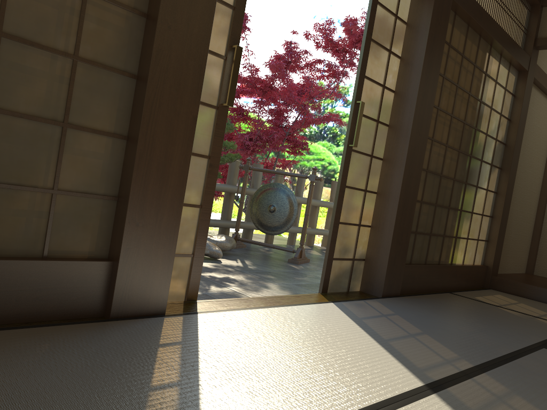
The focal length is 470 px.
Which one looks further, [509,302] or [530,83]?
[530,83]

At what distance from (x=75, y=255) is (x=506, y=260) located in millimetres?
4841

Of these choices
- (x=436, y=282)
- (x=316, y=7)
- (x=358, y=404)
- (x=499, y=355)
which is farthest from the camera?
(x=316, y=7)

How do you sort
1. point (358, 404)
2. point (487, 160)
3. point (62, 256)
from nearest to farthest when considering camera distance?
1. point (358, 404)
2. point (62, 256)
3. point (487, 160)

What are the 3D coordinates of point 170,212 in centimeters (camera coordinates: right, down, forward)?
(-44, 3, 202)

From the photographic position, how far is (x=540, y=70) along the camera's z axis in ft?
16.4

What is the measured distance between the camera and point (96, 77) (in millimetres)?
1812

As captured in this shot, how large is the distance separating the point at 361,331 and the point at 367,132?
59.0 inches

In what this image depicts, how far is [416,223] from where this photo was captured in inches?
148

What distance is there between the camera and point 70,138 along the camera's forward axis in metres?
1.78

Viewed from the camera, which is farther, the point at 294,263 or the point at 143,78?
the point at 294,263

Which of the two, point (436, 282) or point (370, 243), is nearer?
point (370, 243)

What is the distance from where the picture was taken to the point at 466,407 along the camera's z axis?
1.59 m

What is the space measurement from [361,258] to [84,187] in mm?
2185

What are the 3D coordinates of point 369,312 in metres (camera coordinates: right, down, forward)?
(0.57, 0.63, 2.78)

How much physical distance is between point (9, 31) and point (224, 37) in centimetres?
102

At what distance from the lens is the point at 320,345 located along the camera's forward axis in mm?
1994

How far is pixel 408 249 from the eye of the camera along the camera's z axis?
3.72m

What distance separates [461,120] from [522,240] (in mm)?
2318

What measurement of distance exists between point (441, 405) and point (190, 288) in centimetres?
130

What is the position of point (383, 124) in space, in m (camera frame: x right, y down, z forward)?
(0.79, -0.58, 3.41)

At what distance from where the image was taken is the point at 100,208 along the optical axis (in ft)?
6.22

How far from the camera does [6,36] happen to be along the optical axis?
1575 millimetres
